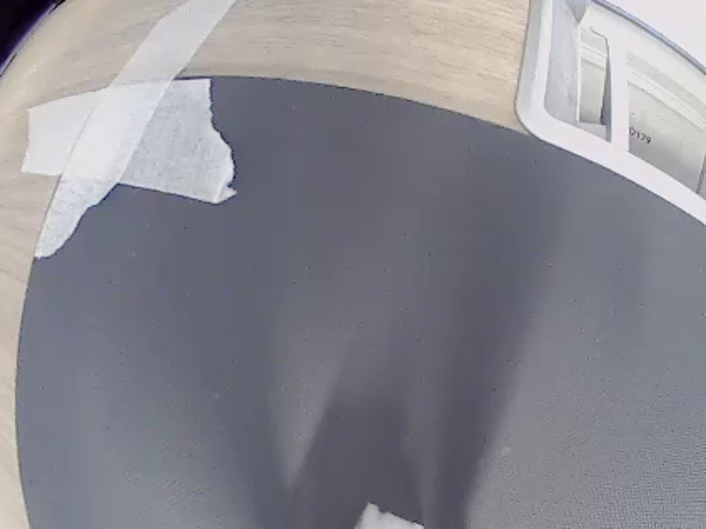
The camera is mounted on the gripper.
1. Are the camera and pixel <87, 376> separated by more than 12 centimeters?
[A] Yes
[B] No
[B]
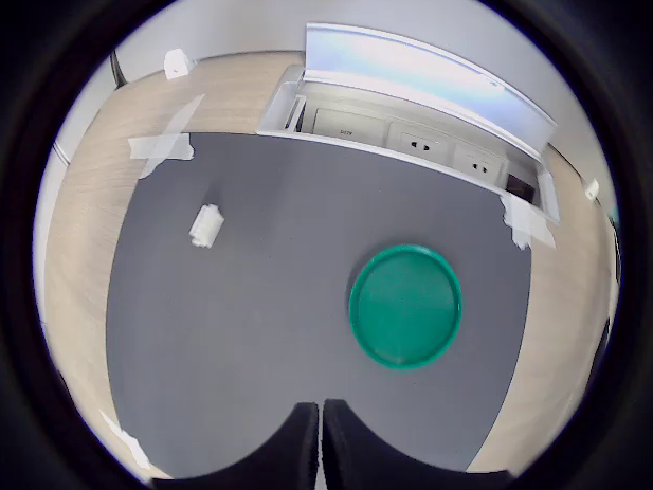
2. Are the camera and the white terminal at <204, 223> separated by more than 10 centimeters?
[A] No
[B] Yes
[B]
